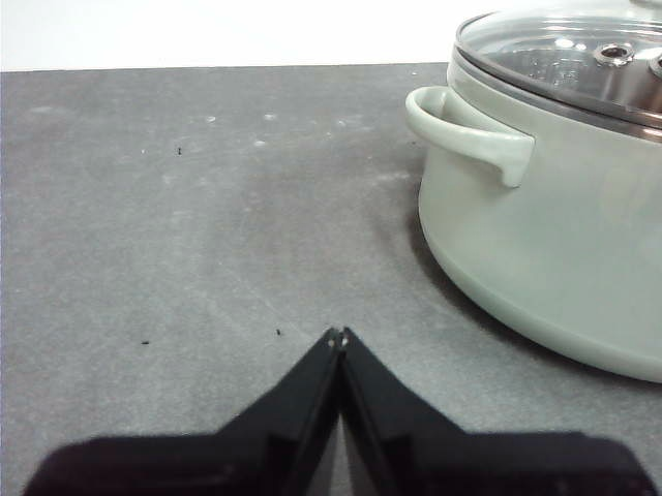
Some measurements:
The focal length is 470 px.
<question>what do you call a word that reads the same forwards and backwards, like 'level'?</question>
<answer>it's called a palindrome.</answer>
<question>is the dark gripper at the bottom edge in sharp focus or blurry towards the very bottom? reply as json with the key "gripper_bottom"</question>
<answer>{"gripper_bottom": "blurry"}</answer>
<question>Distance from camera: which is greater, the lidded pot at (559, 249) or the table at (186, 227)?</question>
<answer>table</answer>
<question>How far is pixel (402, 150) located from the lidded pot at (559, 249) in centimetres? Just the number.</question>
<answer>28.0</answer>
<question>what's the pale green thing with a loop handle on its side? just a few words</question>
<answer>a cooking pot</answer>
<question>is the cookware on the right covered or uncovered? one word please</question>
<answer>covered</answer>
